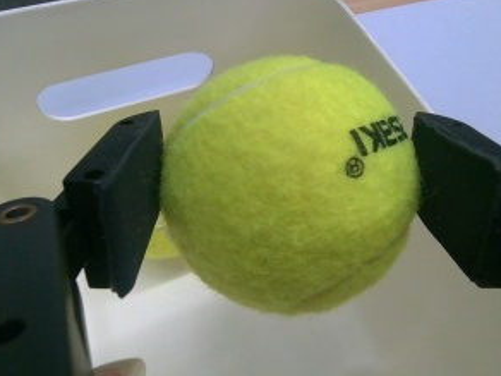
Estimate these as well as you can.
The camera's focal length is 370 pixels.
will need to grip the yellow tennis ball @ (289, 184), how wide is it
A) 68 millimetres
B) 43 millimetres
A
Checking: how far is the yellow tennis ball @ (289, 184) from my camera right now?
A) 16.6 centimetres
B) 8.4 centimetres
B
